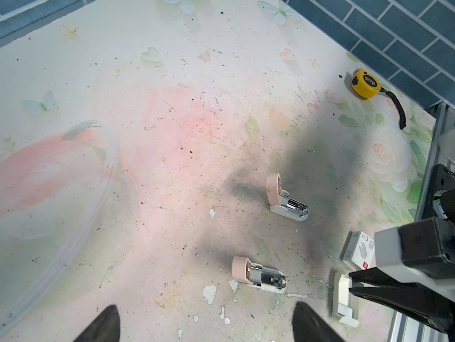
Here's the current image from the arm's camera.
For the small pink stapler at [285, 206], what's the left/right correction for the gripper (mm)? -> Right 123 mm.
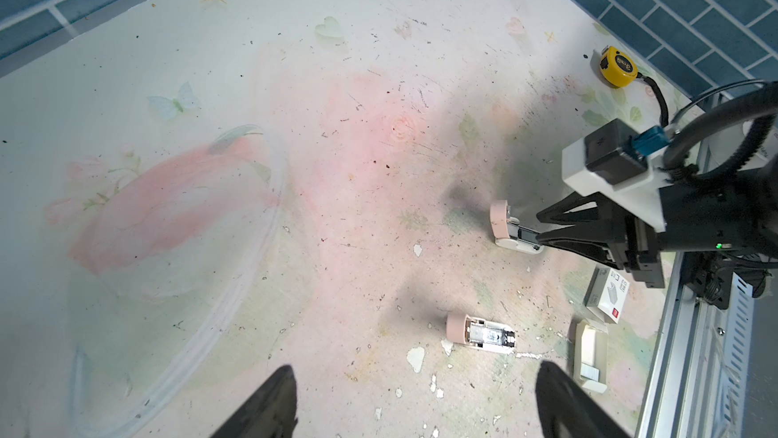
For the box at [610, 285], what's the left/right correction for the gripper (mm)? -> Right 240 mm.
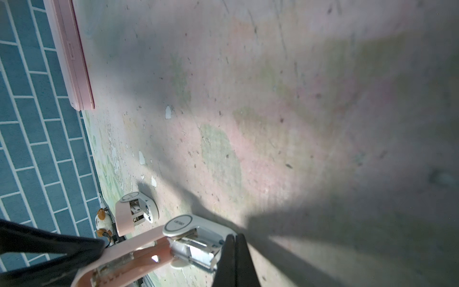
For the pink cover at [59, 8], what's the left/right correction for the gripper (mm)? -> Left 291 mm.
